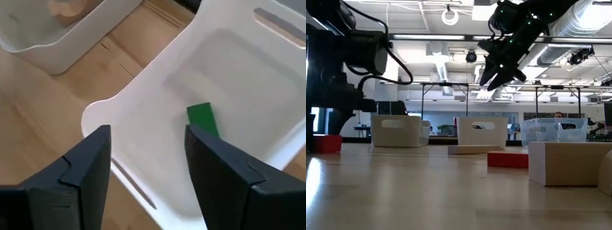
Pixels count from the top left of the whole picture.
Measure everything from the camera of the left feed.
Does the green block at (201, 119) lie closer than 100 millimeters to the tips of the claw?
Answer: no
